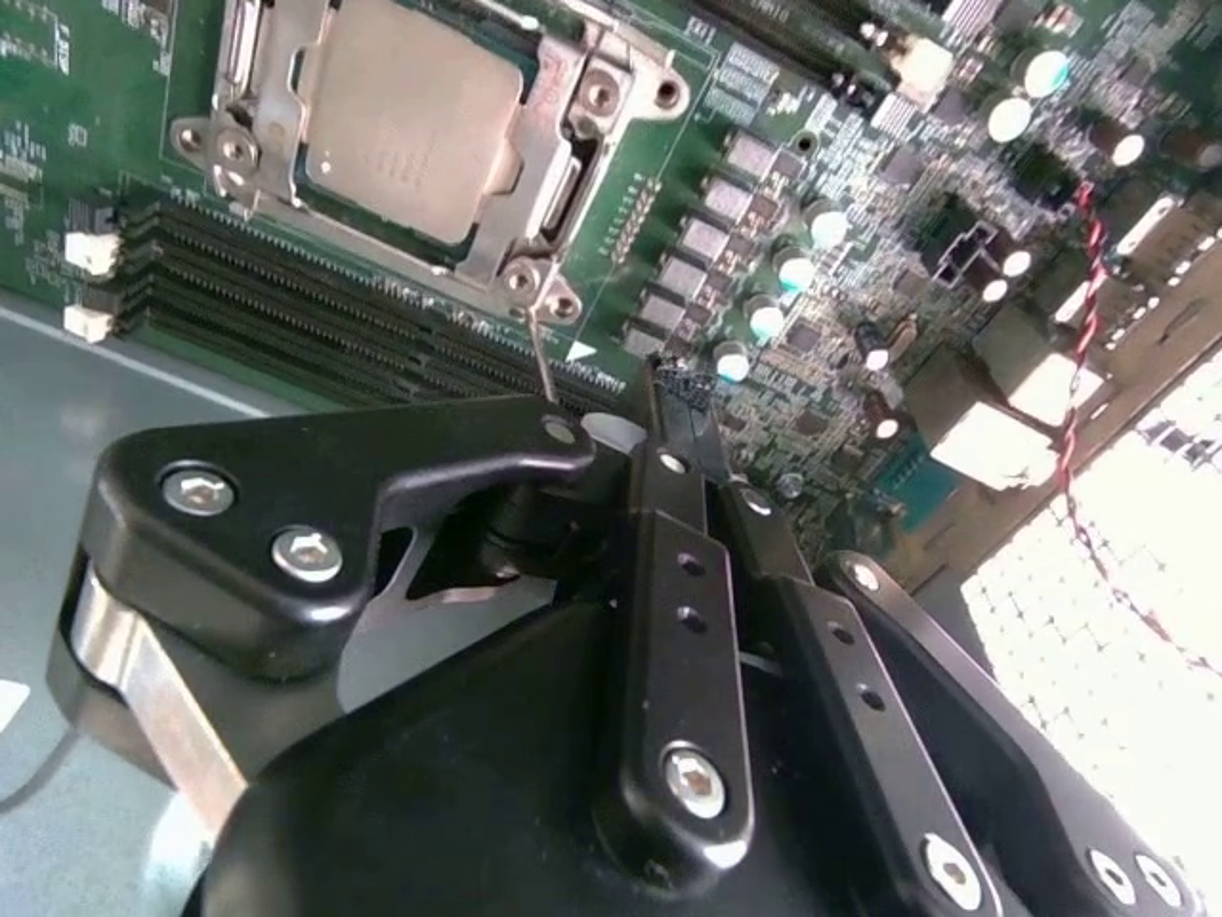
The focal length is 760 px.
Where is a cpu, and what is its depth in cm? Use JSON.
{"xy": [411, 115], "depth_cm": 15.9}
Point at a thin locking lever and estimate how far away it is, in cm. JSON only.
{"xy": [539, 362], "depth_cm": 19.8}
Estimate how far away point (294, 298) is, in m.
0.194
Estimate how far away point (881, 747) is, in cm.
7.5
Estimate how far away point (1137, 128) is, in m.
0.157
